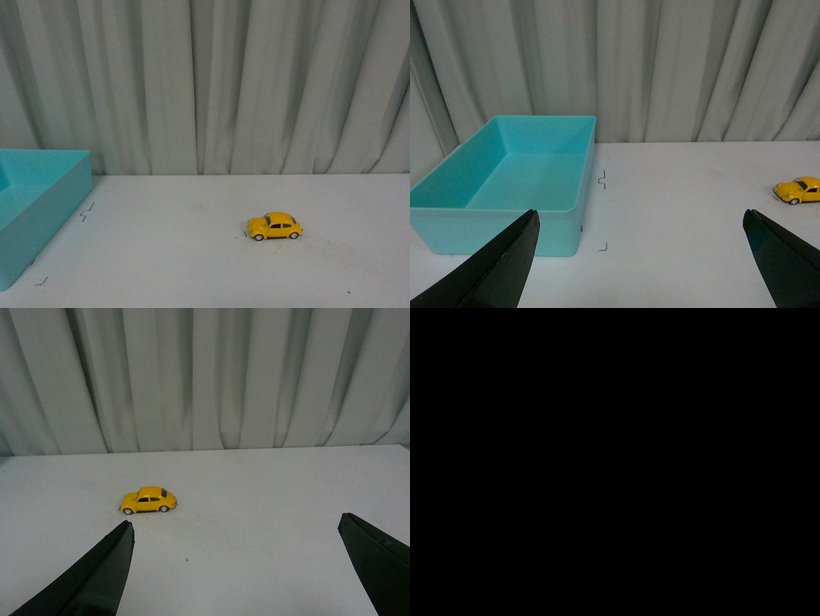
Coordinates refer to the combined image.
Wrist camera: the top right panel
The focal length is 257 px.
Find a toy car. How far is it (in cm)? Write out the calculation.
Pixel: (799, 190)
Opposite edges: (795, 179), (798, 202)
Apparent span = sqrt((798 - 795)^2 + (202 - 179)^2) = 23 px
Real span ≈ 4.4 cm
Distance = focal length * real span / apparent span = 257 * 4.4 / 23 = 49.2 cm
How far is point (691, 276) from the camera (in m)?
0.355
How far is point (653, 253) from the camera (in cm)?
38.6
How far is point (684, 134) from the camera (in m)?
0.642
